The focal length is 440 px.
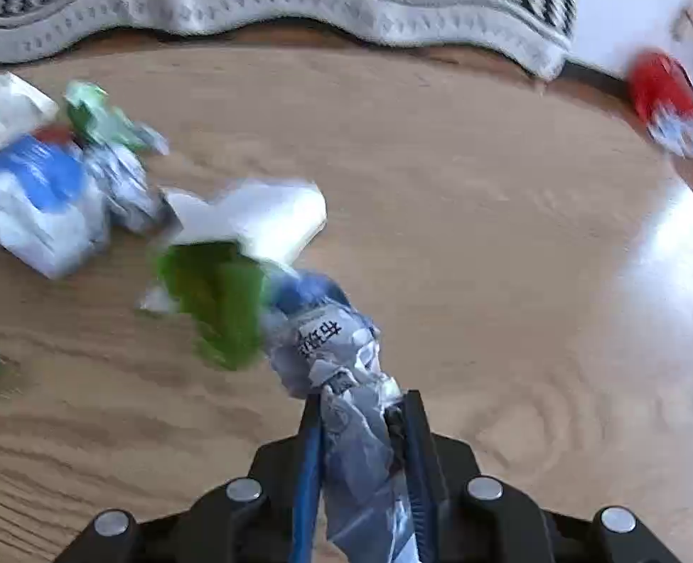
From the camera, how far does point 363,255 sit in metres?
0.24

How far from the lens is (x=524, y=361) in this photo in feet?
0.70

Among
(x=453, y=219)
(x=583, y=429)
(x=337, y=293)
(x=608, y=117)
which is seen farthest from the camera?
(x=608, y=117)

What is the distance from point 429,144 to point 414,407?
0.26 metres

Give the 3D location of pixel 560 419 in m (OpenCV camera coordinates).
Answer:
(0.108, 0.069, 0.193)

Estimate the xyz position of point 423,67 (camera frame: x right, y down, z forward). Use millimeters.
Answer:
(80, -229, 421)

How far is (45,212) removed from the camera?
0.18 metres

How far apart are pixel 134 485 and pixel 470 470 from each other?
0.466 ft

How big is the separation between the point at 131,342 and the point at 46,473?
7.7 cm

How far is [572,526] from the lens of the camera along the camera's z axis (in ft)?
0.21

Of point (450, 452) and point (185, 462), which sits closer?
point (450, 452)

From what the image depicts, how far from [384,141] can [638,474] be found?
0.920ft

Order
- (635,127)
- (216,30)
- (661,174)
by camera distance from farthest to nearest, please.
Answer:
1. (635,127)
2. (216,30)
3. (661,174)

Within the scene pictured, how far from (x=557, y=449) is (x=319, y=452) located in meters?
0.14

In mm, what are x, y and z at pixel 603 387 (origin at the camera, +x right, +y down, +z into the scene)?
(143, 58, 208)

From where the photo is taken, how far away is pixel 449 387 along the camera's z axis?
199mm

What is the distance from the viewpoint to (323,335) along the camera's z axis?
0.12 meters

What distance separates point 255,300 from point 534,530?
100 mm

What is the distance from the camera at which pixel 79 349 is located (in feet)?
0.61

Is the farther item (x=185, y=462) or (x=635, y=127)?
(x=635, y=127)

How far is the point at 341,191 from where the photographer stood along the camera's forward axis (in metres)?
0.28

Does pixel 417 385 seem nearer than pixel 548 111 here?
Yes

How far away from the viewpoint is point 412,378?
7.86 inches
